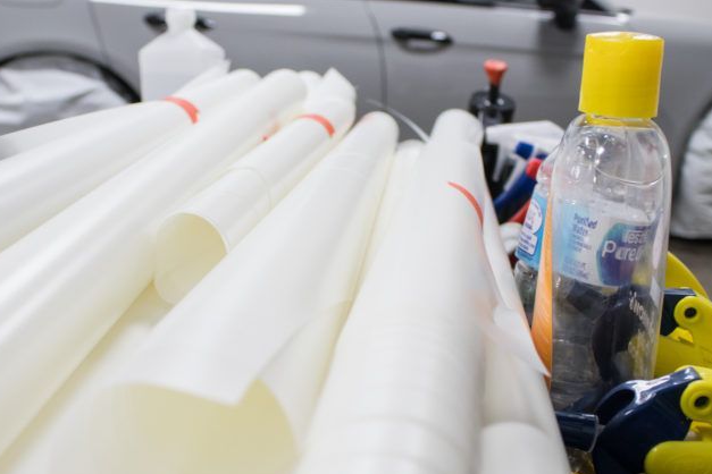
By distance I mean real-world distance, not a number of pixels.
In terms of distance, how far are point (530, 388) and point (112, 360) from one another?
268mm

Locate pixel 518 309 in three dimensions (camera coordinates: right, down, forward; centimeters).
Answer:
(13, 6, 62)

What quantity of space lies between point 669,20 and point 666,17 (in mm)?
27

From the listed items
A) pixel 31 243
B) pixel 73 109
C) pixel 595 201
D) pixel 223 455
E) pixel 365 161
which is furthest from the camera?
pixel 73 109

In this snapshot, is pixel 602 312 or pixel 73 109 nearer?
pixel 602 312

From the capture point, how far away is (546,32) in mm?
2871

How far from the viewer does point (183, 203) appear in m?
0.62

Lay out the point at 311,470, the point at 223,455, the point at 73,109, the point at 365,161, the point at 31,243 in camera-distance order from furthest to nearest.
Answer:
1. the point at 73,109
2. the point at 365,161
3. the point at 31,243
4. the point at 223,455
5. the point at 311,470

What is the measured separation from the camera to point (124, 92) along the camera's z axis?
9.08 ft

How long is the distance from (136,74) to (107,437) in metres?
2.53

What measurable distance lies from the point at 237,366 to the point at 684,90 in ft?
10.2

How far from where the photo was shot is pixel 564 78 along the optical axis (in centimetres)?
290

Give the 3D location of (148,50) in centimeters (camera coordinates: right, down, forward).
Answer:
(-34, -30, 125)

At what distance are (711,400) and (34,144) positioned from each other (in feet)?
1.85

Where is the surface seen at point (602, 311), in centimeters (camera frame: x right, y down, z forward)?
(19, 6, 64)

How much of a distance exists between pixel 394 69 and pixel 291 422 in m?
2.53

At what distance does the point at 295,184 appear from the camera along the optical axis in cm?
72

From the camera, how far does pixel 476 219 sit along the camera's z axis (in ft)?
2.09

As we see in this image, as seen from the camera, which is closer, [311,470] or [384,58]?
[311,470]

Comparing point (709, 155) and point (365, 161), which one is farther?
point (709, 155)

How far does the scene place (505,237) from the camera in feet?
3.21

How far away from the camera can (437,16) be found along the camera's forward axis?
2824 mm

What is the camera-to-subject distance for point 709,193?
10.4 ft
